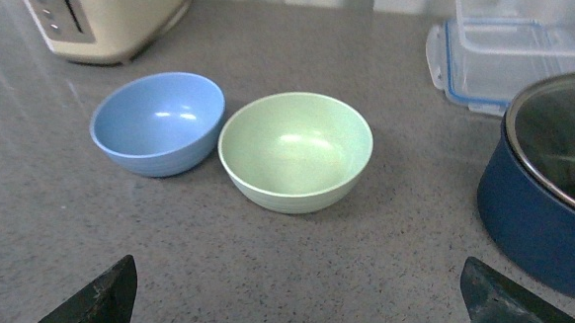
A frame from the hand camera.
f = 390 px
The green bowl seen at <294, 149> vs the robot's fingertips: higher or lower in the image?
higher

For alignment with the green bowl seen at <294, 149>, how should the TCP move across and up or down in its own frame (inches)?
right 1.1in, then down 4.1in

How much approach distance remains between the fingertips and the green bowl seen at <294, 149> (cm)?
about 28.4cm

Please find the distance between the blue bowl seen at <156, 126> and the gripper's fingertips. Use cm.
about 36.6cm

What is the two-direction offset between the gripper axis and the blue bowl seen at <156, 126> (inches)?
left 4.8in, then down 3.9in

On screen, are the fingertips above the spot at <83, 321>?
yes

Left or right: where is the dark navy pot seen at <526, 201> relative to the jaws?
right

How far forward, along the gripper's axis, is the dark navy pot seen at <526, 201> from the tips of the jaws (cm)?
about 14.6cm

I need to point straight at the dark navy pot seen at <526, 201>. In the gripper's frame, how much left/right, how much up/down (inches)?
right 6.8in, then down 3.0in

